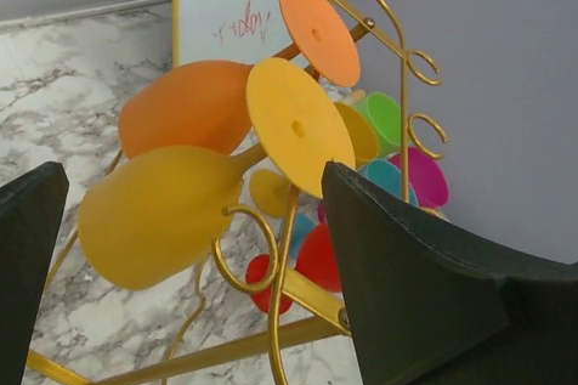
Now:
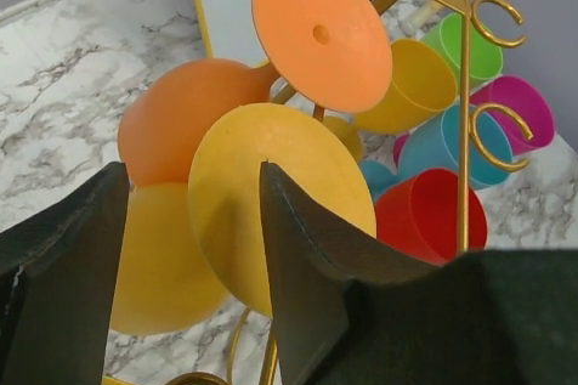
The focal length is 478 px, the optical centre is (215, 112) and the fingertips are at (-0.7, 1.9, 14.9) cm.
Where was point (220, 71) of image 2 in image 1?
[224, 66]
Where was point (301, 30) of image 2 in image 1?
[306, 28]
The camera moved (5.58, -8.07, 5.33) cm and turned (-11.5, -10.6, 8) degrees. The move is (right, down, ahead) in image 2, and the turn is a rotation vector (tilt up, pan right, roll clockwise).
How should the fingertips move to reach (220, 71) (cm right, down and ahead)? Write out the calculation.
In image 1: (224, 66)
Lens distortion: small
Corrected for the turn = (224, 66) rotated by (11.5, 10.6, -8) degrees = (302, -43)
Parallax in y = -43 − 71 = -114 px
Pixels from centre = -43 − 112 = -155 px
Depth = (focal length × move down − pixels from centre × move ahead) / parallax = (478 × (-8.07) − (-155) × 5.33) / (-114) = (-3857.46 − (-826.15)) / (-114) = -3031.31 / (-114) = 26.6 cm
Right of the camera = (x − centre x) × depth / focal length = (220 − 215) × 26.6 / 478 = 0.3 cm
Down from the camera = (y − centre y) × depth / focal length = (71 − 112) × 26.6 / 478 = -2.3 cm
From the fingertips = (right, down, depth) − fingertips = (0.3, -2.3, 26.6) − (-0.7, 1.9, 14.9) = (1.0, -4.2, 11.7) cm
Between the fingers? no
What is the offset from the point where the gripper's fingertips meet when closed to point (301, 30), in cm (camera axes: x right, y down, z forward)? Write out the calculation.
In image 1: (306, 28)
Lens distortion: small
Corrected for the turn = (306, 28) rotated by (11.5, 10.6, -8) degrees = (390, -104)
Parallax in y = -104 − 30 = -134 px
Pixels from centre = -104 − 112 = -216 px
Depth = (focal length × move down − pixels from centre × move ahead) / parallax = (478 × (-8.07) − (-216) × 5.33) / (-134) = (-3857.46 − (-1151.28)) / (-134) = -2706.18 / (-134) = 20.2 cm
Right of the camera = (x − centre x) × depth / focal length = (301 − 215) × 20.2 / 478 = 3.6 cm
Down from the camera = (y − centre y) × depth / focal length = (30 − 112) × 20.2 / 478 = -3.5 cm
From the fingertips = (right, down, depth) − fingertips = (3.6, -3.5, 20.2) − (-0.7, 1.9, 14.9) = (4.3, -5.4, 5.3) cm
Between the fingers? no
